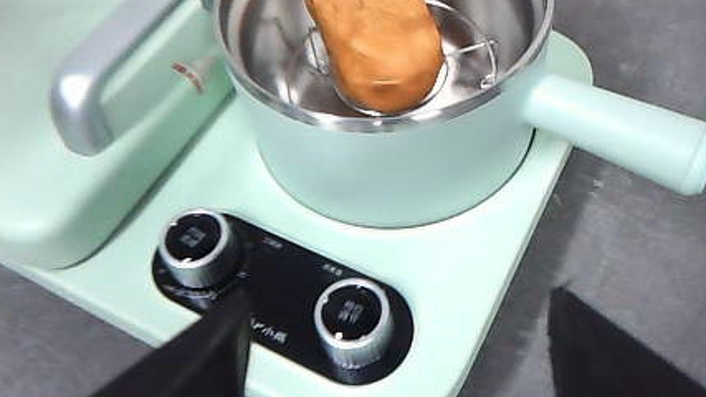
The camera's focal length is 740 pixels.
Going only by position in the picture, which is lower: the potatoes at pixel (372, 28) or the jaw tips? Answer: the jaw tips
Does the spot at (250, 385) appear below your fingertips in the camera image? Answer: yes
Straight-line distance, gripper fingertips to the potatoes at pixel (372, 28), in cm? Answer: 22.7 cm
